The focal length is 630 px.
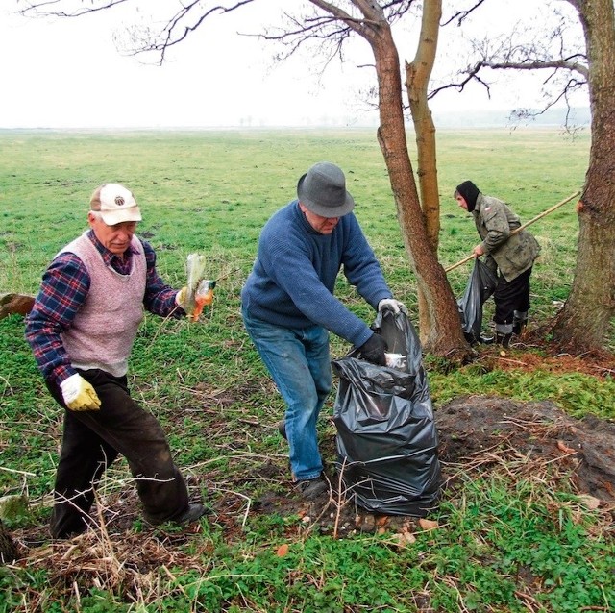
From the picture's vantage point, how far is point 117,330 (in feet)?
9.96

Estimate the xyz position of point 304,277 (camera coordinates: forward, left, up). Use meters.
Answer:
(3.06, 0.02, 0.14)

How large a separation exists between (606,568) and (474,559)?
54cm

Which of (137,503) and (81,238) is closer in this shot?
(81,238)

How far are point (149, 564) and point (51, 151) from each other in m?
41.5

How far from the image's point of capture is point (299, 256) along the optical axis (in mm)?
3086

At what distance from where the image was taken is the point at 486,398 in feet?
14.1

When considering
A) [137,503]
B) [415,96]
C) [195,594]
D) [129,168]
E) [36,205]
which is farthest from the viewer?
[129,168]

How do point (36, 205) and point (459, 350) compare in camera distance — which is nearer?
point (459, 350)

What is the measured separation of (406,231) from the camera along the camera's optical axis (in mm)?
5320

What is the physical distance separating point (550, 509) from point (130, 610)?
1.95 m

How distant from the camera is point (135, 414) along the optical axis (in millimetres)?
3012

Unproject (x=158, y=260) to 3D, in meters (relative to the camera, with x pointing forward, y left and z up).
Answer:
(9.68, 2.31, 0.71)

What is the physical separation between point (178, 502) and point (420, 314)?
3.27 m

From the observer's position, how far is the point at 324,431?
14.4ft

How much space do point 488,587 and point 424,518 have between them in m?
0.55

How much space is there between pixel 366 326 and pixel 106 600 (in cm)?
166

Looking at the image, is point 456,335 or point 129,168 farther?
point 129,168

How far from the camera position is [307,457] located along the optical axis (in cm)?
343

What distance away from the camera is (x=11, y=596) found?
2490 millimetres

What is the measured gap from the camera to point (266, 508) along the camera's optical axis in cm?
343

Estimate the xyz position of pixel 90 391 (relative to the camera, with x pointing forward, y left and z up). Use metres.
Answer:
(2.81, 0.97, -0.38)

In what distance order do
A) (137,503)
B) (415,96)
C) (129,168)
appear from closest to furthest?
(137,503)
(415,96)
(129,168)
